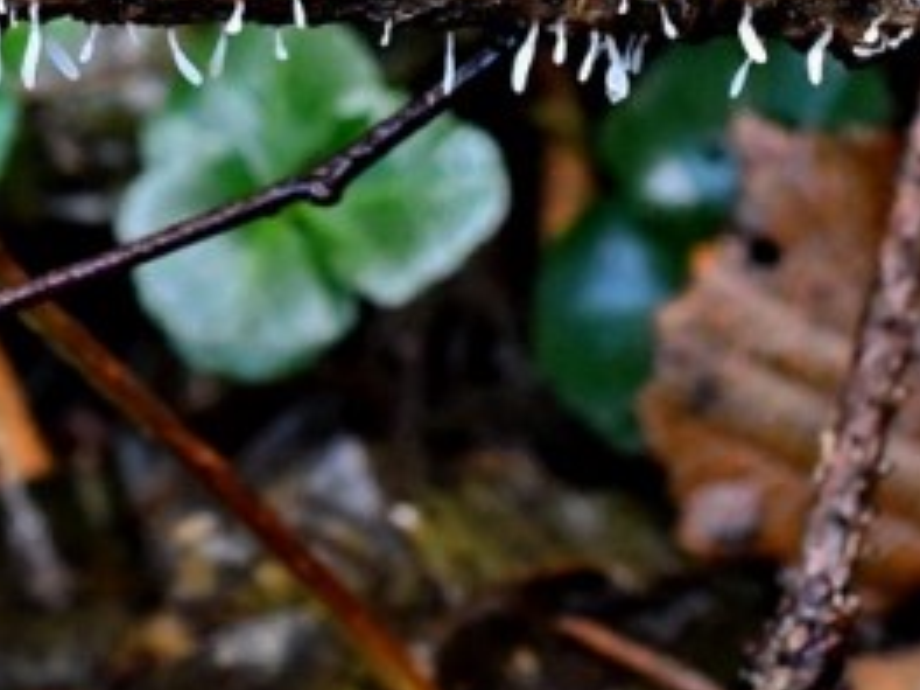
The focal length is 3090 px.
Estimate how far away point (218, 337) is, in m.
0.274
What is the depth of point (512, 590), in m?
0.271
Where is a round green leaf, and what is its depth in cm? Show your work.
Position in the image: (299, 246)
Edge pixels: (138, 274), (477, 131)
Apparent span = √((477 - 138)² + (274 - 131)²) = 368 px
Real span ≈ 3.3 cm
Depth = focal length · real span / apparent span = 3090 · 3.3 / 368 = 27.7 cm
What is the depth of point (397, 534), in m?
0.281
